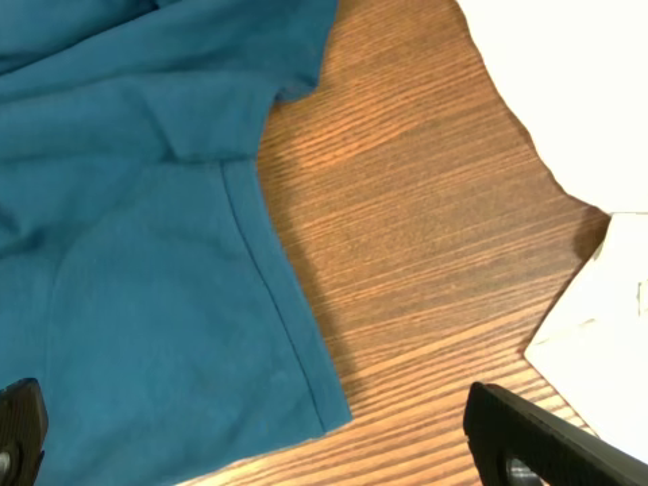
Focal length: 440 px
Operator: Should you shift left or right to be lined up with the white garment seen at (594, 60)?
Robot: Right, no doubt.
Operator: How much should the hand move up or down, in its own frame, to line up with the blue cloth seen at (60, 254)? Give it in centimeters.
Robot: Go 5.4 cm down.
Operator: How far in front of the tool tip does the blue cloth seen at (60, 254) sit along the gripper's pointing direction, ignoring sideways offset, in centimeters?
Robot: Around 18.2 cm to go.
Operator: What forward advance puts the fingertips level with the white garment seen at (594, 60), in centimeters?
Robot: Close to 19.2 cm.
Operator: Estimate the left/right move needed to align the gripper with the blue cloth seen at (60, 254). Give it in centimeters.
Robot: Something like 13.4 cm left.
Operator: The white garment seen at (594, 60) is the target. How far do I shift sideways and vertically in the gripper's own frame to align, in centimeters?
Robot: Go 18.3 cm right and 6.3 cm up.
